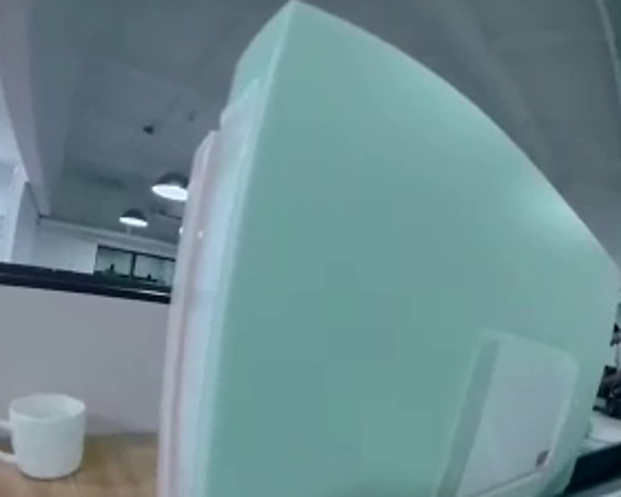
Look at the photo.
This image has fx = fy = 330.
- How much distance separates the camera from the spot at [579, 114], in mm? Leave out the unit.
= 2962
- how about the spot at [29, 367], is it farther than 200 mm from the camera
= Yes
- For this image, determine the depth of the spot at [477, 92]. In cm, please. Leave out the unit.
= 325.8
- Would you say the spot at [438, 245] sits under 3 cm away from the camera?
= No
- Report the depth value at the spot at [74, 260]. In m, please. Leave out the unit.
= 4.867
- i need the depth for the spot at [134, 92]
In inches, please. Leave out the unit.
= 144.2
